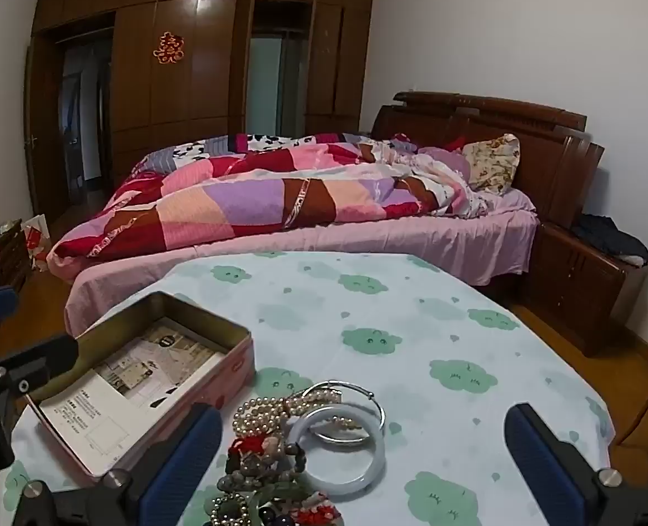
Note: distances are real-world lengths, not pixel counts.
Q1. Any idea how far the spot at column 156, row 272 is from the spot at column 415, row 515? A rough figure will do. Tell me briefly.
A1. About 881 mm.

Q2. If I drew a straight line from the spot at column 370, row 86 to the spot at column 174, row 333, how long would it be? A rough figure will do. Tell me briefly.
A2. Estimated: 3618 mm.

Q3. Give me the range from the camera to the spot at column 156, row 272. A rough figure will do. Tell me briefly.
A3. About 868 mm.

